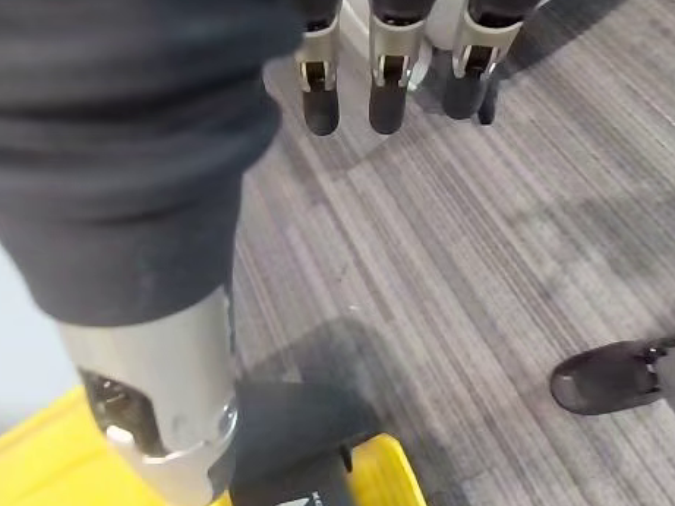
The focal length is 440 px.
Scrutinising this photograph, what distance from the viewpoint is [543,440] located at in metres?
0.556

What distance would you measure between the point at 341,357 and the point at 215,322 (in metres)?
0.647

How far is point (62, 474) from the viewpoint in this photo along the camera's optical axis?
0.995 ft

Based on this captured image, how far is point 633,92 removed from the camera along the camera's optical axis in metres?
0.600

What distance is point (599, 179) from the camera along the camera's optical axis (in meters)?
0.593

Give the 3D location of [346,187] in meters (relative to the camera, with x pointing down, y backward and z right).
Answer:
(-0.114, -0.761, 0.013)

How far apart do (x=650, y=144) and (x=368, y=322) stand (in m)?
0.440

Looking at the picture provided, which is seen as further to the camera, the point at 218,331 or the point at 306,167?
the point at 306,167

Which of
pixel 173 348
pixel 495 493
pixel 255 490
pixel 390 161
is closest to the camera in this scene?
pixel 173 348

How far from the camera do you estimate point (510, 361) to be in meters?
0.591

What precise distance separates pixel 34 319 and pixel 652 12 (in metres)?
0.957

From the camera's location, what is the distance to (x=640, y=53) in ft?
1.992

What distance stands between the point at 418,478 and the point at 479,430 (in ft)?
0.346

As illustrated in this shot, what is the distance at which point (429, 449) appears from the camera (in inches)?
24.00

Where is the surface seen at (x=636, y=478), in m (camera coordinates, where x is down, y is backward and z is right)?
(0.246, -0.510, 0.324)

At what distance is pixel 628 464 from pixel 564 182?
343mm

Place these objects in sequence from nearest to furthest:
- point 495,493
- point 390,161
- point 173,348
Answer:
point 173,348 < point 495,493 < point 390,161

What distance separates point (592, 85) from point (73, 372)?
0.828 metres

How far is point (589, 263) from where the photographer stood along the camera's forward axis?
57.7 centimetres

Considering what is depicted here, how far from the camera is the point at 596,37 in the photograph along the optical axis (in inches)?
25.04

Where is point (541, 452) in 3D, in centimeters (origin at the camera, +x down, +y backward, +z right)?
(23.7, -55.4, 24.1)

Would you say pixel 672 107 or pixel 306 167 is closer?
pixel 672 107

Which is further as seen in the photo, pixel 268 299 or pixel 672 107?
pixel 268 299
